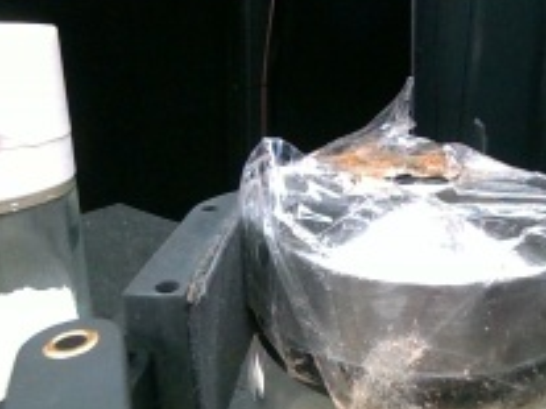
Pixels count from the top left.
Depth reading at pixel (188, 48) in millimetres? approximately 1340 millimetres
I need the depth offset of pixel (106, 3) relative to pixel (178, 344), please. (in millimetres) approximately 1103 millimetres
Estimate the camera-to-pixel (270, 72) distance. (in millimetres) approximately 1458 millimetres
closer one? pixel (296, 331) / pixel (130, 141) pixel (296, 331)
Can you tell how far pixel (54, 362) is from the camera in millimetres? approximately 66 millimetres
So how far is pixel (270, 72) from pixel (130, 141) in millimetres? approximately 392 millimetres
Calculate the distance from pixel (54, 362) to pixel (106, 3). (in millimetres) approximately 1219 millimetres
